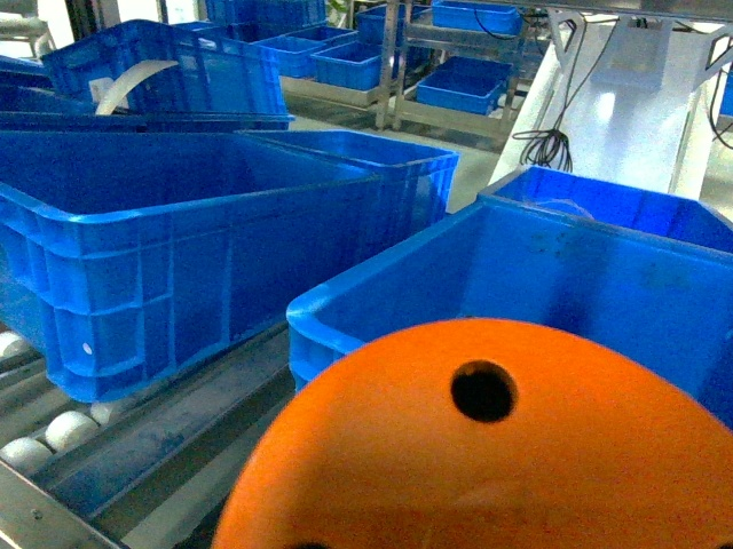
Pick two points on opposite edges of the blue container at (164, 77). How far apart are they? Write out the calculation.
Physical size ≈ 15.8 cm
Edges: (164, 112), (166, 26)
Size in pixels = √((166 − 164)² + (112 − 26)²) = 86 px
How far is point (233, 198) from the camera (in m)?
0.42
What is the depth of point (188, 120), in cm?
89.9
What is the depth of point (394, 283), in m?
0.35
